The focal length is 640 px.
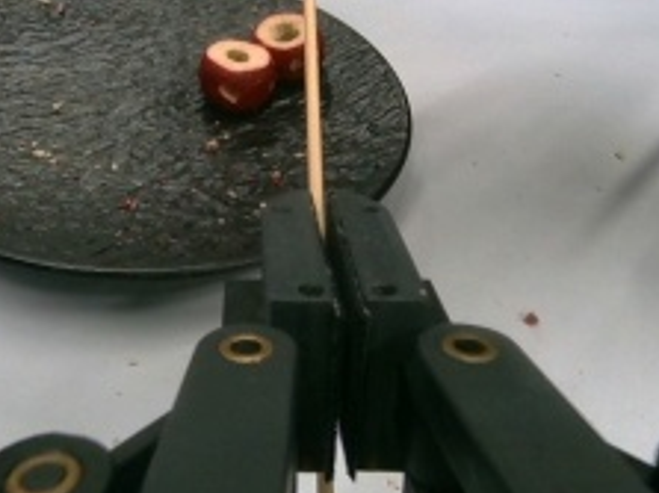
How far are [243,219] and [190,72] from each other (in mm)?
100

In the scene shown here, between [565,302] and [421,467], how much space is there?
6.61 inches

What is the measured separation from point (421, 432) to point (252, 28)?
0.854 feet

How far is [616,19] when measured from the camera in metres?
0.417

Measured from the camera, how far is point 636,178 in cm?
29.3

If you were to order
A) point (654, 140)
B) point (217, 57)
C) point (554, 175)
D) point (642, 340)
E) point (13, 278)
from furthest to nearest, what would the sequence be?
point (654, 140) → point (554, 175) → point (217, 57) → point (642, 340) → point (13, 278)

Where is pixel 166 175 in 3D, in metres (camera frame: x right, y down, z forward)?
(-0.058, -0.025, 0.223)

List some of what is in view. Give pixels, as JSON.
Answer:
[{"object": "stick", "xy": [308, 63]}]

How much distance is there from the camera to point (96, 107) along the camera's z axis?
0.795ft

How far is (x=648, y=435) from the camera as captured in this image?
0.198 meters

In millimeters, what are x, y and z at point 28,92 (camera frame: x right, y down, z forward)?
(-119, -61, 238)

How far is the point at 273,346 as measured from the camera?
0.073 metres

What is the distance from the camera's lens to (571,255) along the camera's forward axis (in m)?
0.249

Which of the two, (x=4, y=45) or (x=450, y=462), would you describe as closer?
(x=450, y=462)

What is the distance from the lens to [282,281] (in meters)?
0.084

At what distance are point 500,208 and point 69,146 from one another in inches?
6.57

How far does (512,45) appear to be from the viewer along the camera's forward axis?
1.209 feet

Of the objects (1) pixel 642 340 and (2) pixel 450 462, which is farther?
(1) pixel 642 340
